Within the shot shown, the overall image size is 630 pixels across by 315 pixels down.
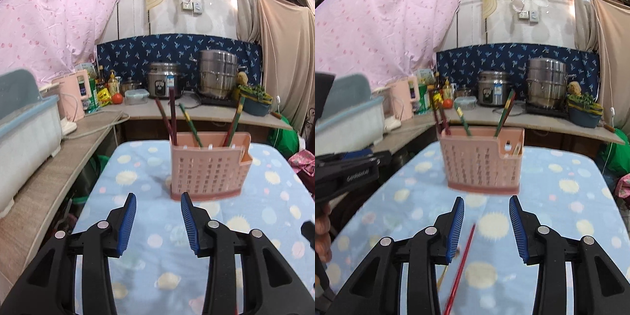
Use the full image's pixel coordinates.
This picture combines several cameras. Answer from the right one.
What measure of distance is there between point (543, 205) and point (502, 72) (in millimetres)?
925

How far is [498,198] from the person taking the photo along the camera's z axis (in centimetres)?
35.2

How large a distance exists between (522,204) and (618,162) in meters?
0.877

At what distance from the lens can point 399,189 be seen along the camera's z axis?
0.405m

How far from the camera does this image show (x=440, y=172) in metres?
0.468

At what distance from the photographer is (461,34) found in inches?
44.20

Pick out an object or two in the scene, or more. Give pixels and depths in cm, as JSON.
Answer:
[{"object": "loose red chopstick", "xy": [460, 268], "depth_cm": 21.2}, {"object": "basket", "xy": [482, 160], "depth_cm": 32.8}]

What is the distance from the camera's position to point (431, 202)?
0.359m

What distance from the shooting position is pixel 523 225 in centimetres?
7.9

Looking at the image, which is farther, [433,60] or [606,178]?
[433,60]

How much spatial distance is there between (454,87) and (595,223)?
1388 millimetres

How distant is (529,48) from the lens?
944mm

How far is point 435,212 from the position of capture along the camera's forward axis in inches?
12.99

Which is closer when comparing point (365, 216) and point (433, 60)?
point (365, 216)

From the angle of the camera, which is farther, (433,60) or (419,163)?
(433,60)

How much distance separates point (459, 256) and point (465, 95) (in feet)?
3.818

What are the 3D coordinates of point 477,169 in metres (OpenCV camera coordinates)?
(0.011, 0.026, 0.343)

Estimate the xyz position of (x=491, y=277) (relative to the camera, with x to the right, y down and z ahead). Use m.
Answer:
(0.026, 0.193, 0.193)
